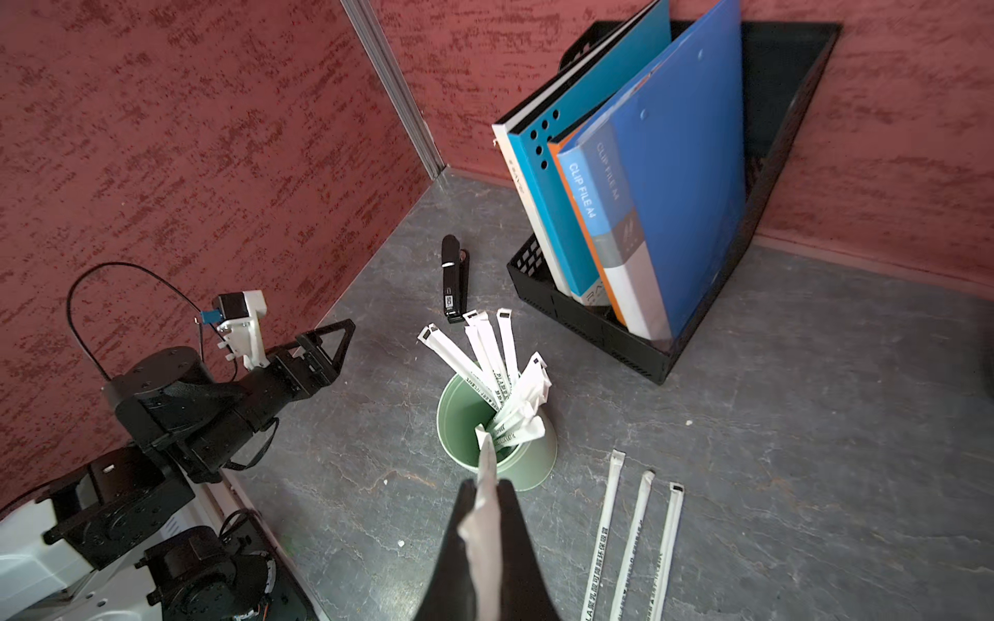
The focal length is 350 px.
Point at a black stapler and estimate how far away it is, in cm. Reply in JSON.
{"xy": [454, 279], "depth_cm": 60.8}
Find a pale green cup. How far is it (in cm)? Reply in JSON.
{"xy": [529, 466], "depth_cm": 39.5}
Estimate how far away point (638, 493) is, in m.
0.411
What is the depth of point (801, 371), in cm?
42.3
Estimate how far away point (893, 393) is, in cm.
38.7
